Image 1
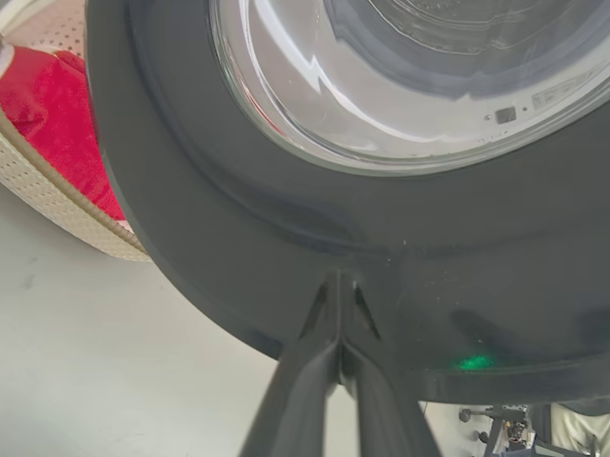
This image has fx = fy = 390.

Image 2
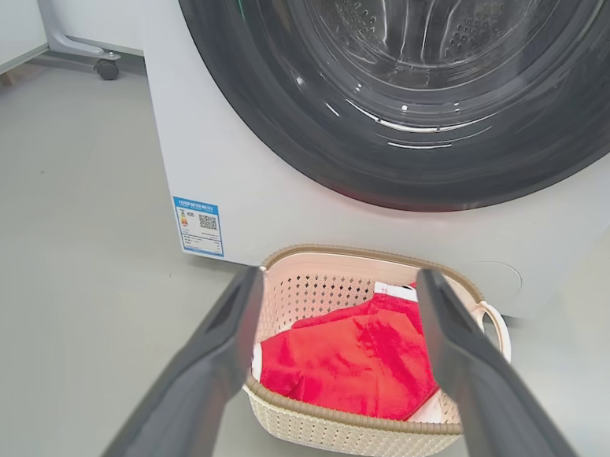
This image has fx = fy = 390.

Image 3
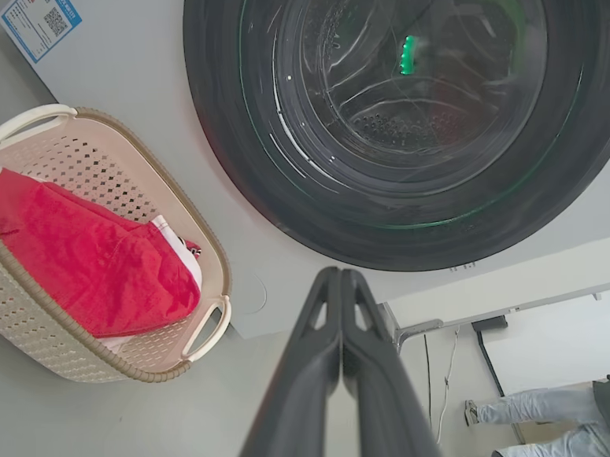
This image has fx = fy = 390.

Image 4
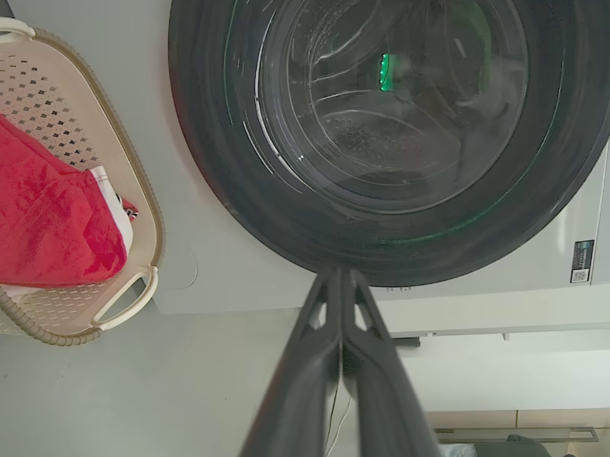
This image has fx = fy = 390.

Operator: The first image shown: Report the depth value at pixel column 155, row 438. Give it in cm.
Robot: About 52.4 centimeters.
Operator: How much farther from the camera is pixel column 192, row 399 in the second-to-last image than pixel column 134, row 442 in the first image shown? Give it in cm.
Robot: 9.5 centimeters.
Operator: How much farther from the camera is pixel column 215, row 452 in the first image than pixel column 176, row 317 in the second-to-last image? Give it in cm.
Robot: 11.7 centimeters.
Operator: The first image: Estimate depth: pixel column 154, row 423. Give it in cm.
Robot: About 53.0 centimeters.
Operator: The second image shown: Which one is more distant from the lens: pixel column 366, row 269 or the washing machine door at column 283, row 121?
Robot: Pixel column 366, row 269.
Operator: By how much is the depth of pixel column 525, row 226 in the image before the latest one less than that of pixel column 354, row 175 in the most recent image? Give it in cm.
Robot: 7.9 centimeters.
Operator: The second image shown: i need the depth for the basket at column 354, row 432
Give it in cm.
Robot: About 33.7 centimeters.
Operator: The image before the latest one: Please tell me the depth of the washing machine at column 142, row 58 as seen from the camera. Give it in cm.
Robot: About 47.5 centimeters.
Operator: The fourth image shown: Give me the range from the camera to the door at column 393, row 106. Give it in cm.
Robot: About 46.9 centimeters.
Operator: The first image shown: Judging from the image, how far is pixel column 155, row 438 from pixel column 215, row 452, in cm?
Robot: About 11.7 centimeters.
